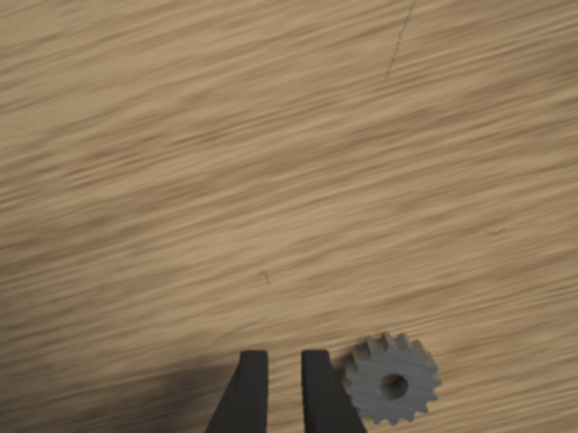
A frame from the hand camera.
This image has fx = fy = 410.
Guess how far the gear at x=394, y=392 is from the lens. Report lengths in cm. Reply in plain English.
The estimated depth of the gear at x=394, y=392 from the camera is 13.0 cm.
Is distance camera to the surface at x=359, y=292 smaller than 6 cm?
Nope
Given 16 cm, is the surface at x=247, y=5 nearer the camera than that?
Yep
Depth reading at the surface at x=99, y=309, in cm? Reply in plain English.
Measured from the camera, the surface at x=99, y=309 is 12.5 cm away.
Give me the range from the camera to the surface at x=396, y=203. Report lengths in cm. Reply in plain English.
As far as I can tell, the surface at x=396, y=203 is 11.6 cm from the camera.
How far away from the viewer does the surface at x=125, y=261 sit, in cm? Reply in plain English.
The picture puts the surface at x=125, y=261 at a depth of 12.1 cm.
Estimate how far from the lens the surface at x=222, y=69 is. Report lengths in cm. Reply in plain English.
Seen from the camera, the surface at x=222, y=69 lies at a depth of 10.5 cm.
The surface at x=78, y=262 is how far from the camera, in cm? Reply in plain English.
In this image, the depth of the surface at x=78, y=262 is roughly 12.1 cm.
